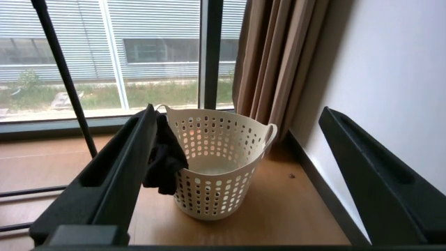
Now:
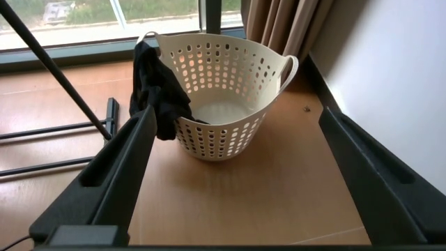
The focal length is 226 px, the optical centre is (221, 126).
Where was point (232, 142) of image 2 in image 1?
[225, 196]
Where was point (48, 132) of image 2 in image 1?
[51, 192]
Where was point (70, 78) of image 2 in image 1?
[81, 146]
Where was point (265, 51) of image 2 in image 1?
[252, 123]
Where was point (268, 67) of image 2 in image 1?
[255, 135]
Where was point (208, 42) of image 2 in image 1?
[206, 116]
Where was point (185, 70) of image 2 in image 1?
[185, 138]
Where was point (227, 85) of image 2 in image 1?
[221, 153]
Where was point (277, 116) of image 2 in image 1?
[265, 181]
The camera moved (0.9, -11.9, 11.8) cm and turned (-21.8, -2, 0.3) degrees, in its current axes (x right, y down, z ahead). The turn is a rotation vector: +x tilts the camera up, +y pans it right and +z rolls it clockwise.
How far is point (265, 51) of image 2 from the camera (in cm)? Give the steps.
In image 1: (252, 123)
Lens distortion: small
Without the rotation = (252, 123) rotated by (21.8, 2, -0.3) degrees = (263, 32)
Disparity in y = 32 - 51 = -19 px
Pixels from centre = 32 - 126 = -94 px
Depth = (focal length * move down - pixels from centre * move ahead) / disparity = (226 * (-11.9) - (-94) * 11.8) / (-19) = (-2689.4 - (-1109.2)) / (-19) = -1580.2 / (-19) = 83.2 cm
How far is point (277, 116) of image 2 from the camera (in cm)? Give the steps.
In image 1: (265, 181)
Lens distortion: small
Without the rotation = (265, 181) rotated by (21.8, 2, -0.3) degrees = (273, 94)
Disparity in y = 94 - 116 = -22 px
Pixels from centre = 94 - 126 = -32 px
Depth = (focal length * move down - pixels from centre * move ahead) / disparity = (226 * (-11.9) - (-32) * 11.8) / (-22) = (-2689.4 - (-377.6)) / (-22) = -2311.8 / (-22) = 105.1 cm
